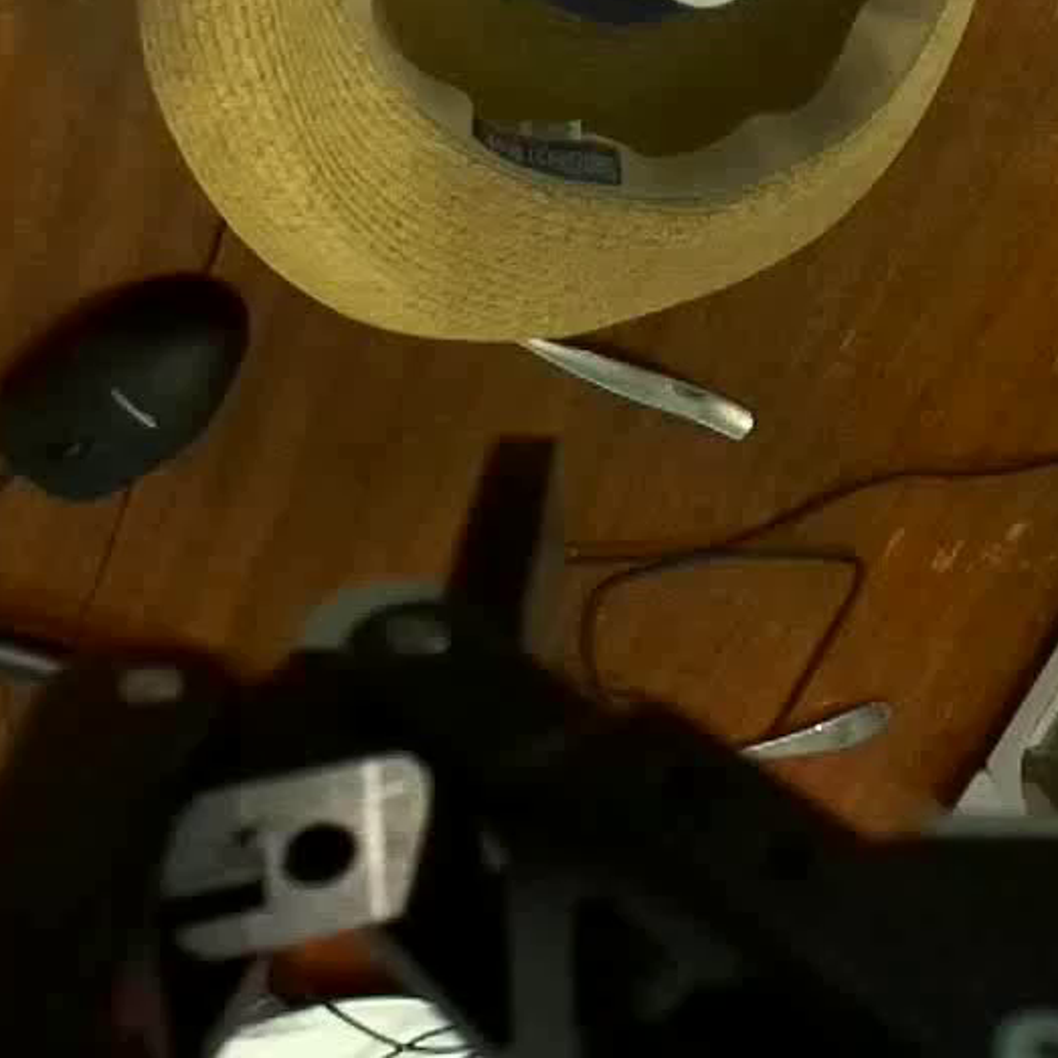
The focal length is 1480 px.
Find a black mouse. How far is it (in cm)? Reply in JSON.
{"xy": [108, 397], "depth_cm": 56.1}
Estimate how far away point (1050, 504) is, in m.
0.763
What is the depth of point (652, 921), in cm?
8.5
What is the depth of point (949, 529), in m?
0.751
